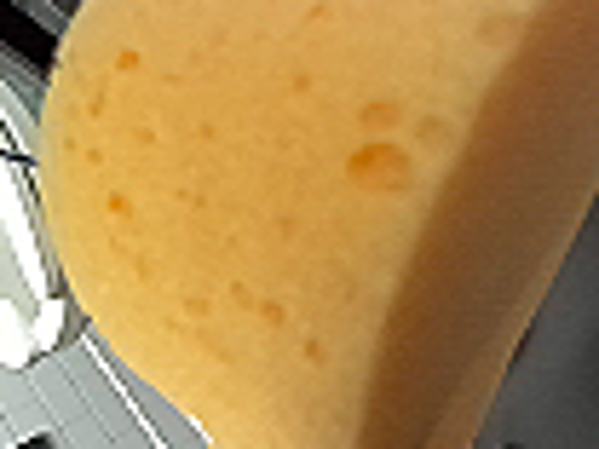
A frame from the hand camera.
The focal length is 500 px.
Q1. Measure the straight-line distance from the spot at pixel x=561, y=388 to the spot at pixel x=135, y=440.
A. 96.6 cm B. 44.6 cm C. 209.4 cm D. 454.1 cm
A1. A

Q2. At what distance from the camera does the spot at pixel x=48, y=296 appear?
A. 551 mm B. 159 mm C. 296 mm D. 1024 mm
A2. A

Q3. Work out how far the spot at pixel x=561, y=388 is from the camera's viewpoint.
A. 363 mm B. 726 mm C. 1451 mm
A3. A

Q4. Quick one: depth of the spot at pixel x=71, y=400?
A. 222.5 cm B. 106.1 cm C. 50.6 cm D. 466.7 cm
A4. B

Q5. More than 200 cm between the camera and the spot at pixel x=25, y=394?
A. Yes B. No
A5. B

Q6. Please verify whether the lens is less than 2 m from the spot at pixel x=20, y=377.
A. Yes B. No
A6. A

